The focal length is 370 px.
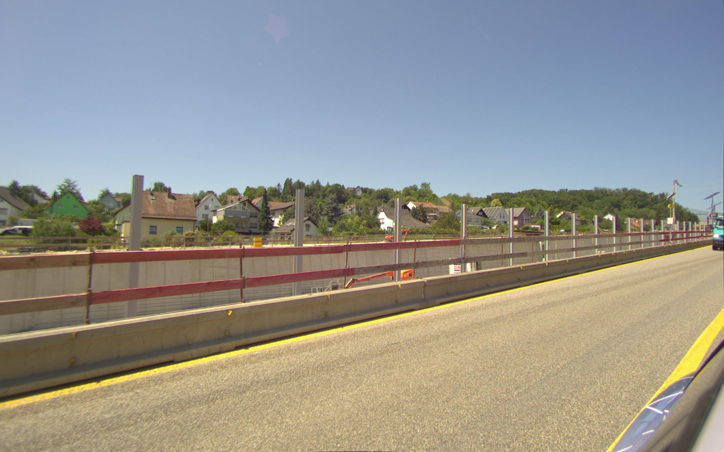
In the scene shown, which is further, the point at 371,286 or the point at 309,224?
the point at 309,224

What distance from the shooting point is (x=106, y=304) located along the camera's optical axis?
26.7m

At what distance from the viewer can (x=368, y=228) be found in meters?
73.6

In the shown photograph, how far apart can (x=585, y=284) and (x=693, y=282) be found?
297cm

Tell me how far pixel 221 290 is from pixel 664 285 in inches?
1184

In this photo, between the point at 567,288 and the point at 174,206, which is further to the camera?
the point at 174,206

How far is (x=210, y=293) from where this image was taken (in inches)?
1235

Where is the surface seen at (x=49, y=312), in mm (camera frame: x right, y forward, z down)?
(-20270, 24647, 5735)

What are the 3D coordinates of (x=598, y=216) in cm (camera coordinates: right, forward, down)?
(2097, 3245, -44)

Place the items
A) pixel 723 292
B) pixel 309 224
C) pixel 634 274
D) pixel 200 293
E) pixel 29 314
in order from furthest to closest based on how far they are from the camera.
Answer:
1. pixel 309 224
2. pixel 200 293
3. pixel 29 314
4. pixel 634 274
5. pixel 723 292

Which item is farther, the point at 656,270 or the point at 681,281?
the point at 656,270

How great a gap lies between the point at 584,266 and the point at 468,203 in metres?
7.80

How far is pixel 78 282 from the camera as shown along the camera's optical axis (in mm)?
26007

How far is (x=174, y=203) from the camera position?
63.1 m

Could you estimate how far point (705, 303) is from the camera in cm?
722

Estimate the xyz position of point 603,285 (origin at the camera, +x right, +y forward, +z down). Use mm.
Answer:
(6054, 9185, 1516)

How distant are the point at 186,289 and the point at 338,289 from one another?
12.3 m

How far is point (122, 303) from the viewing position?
89.6 feet

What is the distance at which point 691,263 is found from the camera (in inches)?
579

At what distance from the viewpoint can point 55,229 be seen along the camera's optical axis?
43883mm

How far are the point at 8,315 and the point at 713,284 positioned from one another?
3406 cm

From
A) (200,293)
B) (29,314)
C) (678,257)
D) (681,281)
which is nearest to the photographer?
(681,281)

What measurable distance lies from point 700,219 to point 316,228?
68.2 m
